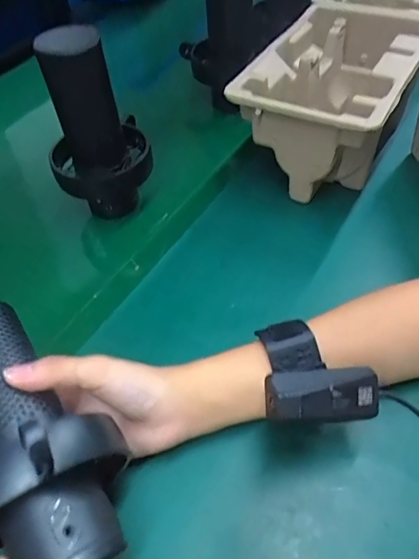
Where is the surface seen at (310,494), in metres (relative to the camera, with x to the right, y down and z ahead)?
(0.068, 0.144, 0.301)

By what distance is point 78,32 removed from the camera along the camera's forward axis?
1.241ft

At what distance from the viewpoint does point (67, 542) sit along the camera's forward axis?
8.72 inches

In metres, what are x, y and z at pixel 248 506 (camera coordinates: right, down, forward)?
(0.026, 0.150, 0.297)

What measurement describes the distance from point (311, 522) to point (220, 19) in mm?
522

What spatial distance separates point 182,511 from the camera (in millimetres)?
296

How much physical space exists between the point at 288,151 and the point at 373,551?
33.0cm

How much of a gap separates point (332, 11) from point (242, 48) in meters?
0.111

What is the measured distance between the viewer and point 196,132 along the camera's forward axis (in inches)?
26.20

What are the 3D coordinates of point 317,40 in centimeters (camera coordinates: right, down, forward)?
(12.3, -27.0, 53.3)

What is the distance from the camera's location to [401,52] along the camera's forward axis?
0.453 m

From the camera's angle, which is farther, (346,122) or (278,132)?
(278,132)

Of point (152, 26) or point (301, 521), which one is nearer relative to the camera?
point (301, 521)

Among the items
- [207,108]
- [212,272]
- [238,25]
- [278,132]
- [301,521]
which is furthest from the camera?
[207,108]

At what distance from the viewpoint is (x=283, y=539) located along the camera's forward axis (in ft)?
0.939

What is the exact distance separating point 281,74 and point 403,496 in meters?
0.389

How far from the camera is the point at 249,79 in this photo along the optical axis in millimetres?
428

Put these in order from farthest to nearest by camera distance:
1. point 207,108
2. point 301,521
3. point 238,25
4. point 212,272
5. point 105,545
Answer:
point 207,108 > point 238,25 > point 212,272 > point 301,521 > point 105,545

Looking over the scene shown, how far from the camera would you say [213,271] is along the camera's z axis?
1.636ft

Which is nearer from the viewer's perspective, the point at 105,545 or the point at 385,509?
the point at 105,545

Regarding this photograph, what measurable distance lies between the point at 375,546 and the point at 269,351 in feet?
0.454

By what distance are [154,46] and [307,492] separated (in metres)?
0.879

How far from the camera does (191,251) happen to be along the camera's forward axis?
0.495 meters
